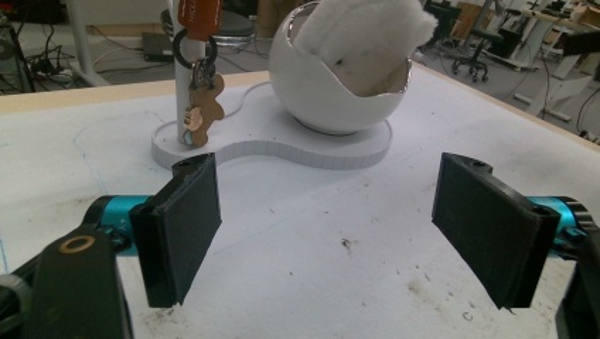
Of the white fluffy wad at pixel <368, 28> and the spot at <106, 82>, the more remote from the camera is the spot at <106, 82>.
The camera sees the spot at <132, 187> at a depth of 21.5 cm.
The front-to-back separation from the spot at <324, 240> back to the spot at <341, 52> is 5.0 cm.
From the viewpoint of this photo, the spot at <351, 31> is 24.6 cm away.
